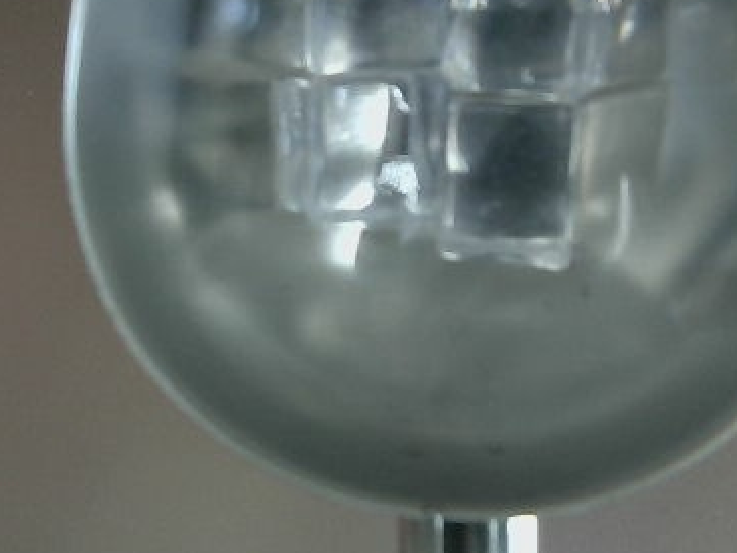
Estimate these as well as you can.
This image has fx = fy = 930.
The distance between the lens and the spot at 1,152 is 11 inches.
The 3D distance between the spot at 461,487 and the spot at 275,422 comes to 2 inches.
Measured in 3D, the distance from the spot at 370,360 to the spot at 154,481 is 7 inches.
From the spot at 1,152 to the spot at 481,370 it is 7 inches.
